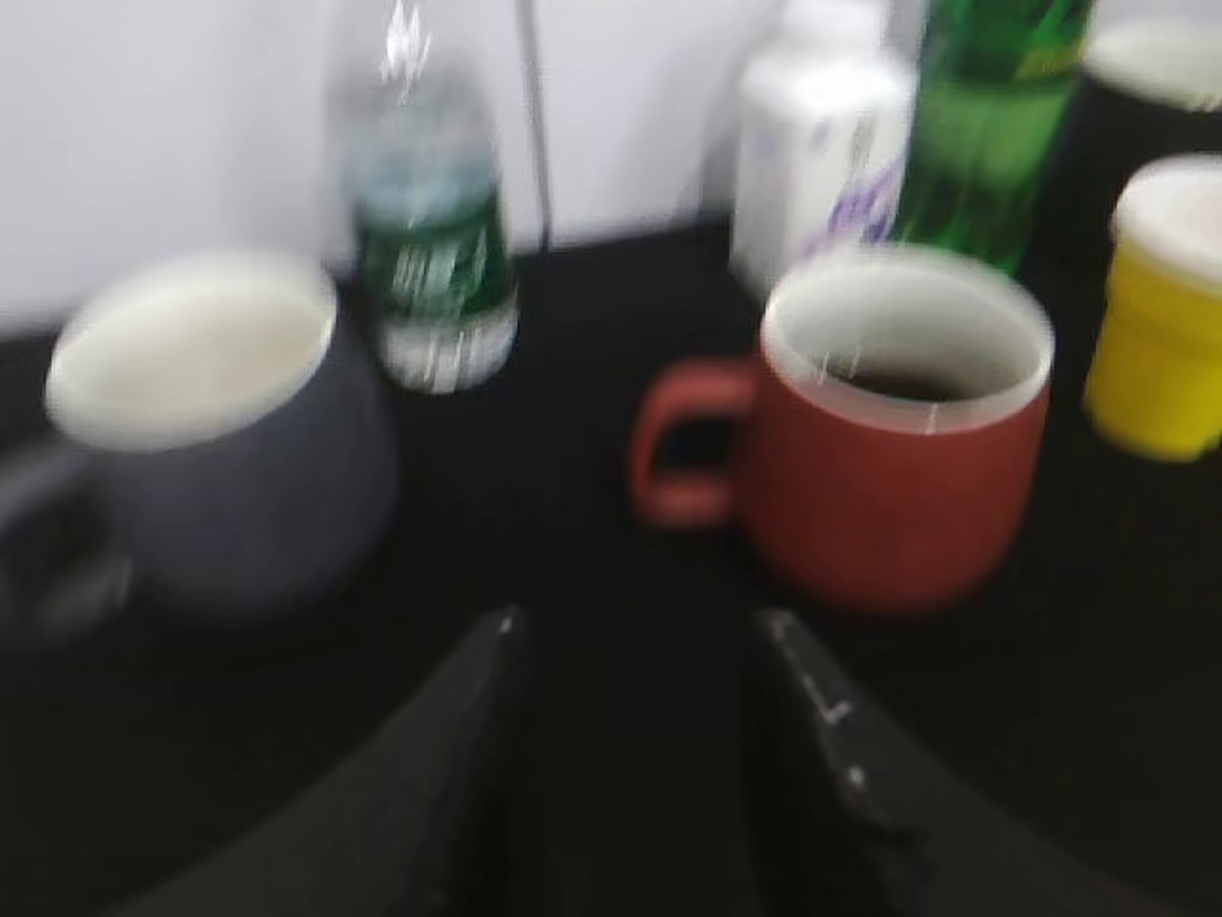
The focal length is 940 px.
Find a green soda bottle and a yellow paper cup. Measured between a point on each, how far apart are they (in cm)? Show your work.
Green soda bottle: at (991, 113), depth ≈ 36.5 cm
Yellow paper cup: at (1161, 306), depth ≈ 31.0 cm
Gap in the image plane ≈ 8.8 cm
Depth gap = 36.5 - 31.0 = 5.5 cm
Straight-line distance = √(gap in the image plane² + depth gap²) = √(8.8² + 5.5²) = 10.4 cm
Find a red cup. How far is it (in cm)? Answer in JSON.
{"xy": [888, 447], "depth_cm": 24.2}
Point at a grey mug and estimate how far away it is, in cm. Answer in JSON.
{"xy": [210, 440], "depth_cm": 24.1}
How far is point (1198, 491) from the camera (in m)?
0.324
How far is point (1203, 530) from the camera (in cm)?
31.1
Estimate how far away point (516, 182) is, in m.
0.439
